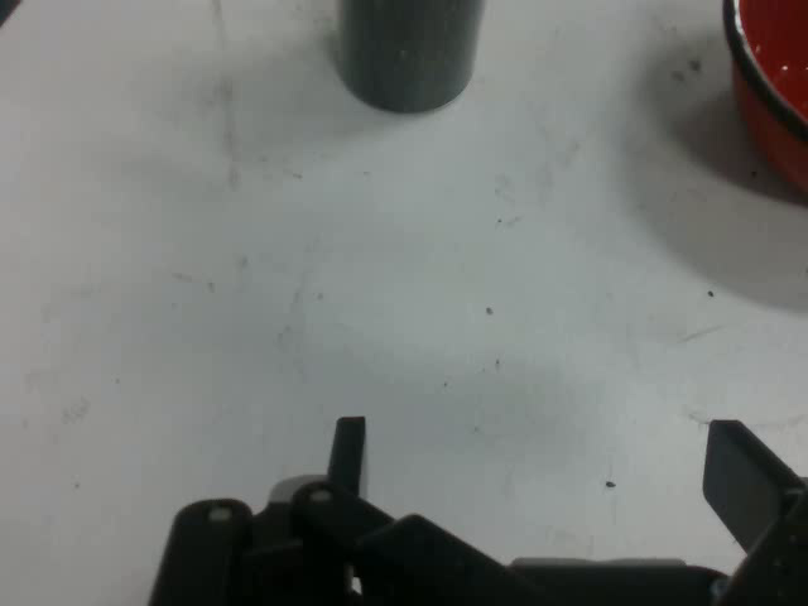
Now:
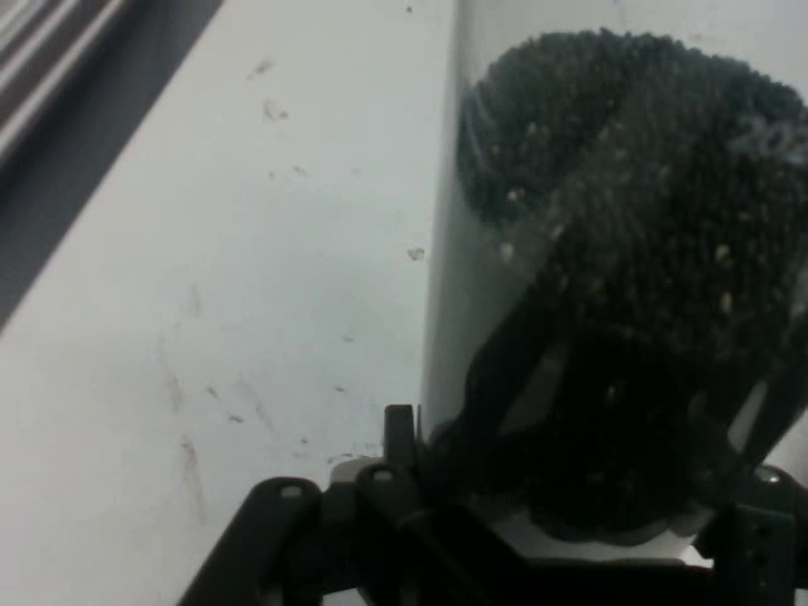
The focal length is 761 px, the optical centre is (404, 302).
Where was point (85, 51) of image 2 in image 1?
out of view
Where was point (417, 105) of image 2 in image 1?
out of view
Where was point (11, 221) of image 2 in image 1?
out of view
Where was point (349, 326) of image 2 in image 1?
out of view
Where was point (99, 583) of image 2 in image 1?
[146, 73]
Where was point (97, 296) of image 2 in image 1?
out of view
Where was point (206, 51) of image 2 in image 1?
out of view
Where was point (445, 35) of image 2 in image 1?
out of view
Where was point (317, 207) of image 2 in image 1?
out of view
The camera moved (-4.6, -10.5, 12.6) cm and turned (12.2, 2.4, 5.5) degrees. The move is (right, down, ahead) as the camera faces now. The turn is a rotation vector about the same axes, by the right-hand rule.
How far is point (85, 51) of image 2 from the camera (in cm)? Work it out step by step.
In image 1: out of view, so can't triangulate
Depth by eye ≈ 54.6 cm
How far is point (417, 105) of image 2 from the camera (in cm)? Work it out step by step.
In image 1: out of view, so can't triangulate
Depth by eye ≈ 39.1 cm
